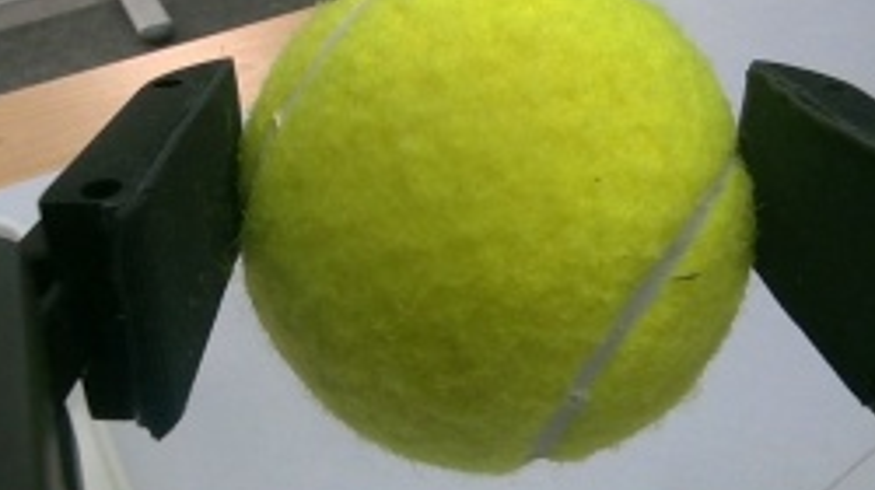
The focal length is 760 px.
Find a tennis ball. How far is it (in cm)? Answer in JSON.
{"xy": [495, 183], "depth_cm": 8.6}
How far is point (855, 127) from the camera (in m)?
0.087
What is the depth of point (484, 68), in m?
0.088
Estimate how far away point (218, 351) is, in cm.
30.2
